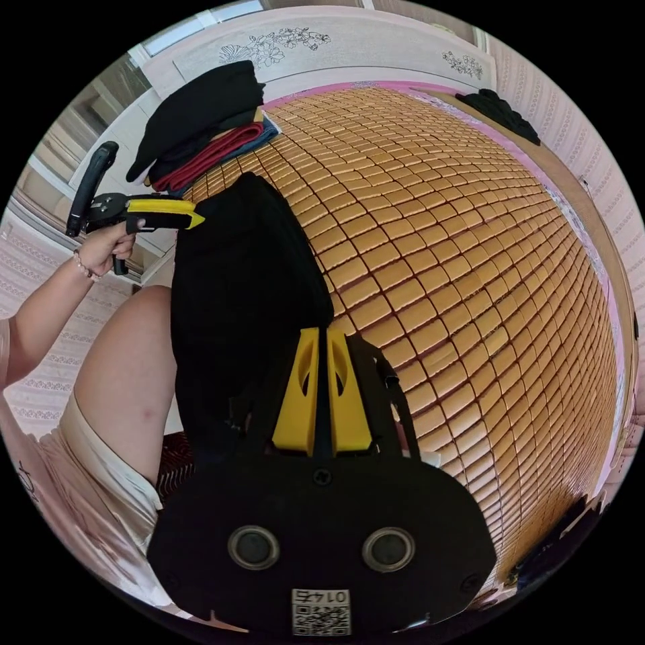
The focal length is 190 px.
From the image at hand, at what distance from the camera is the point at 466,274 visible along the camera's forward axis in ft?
0.614

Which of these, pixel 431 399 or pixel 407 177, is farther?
pixel 407 177

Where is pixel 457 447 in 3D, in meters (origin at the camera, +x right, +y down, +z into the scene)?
(0.148, 0.131, 0.155)

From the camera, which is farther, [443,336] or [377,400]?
[443,336]

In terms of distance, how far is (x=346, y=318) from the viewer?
19.9cm

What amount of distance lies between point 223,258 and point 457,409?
1.074ft

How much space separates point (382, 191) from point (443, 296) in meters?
0.175

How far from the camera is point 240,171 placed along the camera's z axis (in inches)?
11.49

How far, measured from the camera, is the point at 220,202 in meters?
0.228

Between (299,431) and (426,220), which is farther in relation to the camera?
(426,220)

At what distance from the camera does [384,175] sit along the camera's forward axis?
23.3 centimetres

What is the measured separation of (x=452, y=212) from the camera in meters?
0.204

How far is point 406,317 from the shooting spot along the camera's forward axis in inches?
7.47

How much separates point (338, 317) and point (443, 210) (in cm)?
22.1

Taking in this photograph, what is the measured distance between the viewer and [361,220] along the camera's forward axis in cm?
22.0

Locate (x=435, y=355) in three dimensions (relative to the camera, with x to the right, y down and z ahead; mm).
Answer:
(117, 27, 178)

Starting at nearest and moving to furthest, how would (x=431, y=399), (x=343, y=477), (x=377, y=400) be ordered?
1. (x=343, y=477)
2. (x=377, y=400)
3. (x=431, y=399)

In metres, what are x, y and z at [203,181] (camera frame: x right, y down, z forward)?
(-0.286, -0.350, 0.312)

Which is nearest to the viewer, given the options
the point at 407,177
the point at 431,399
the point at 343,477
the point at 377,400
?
the point at 343,477

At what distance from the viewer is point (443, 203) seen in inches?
8.23

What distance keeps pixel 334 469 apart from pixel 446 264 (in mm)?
238

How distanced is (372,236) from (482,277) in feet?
0.495

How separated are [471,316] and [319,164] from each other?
0.332 m
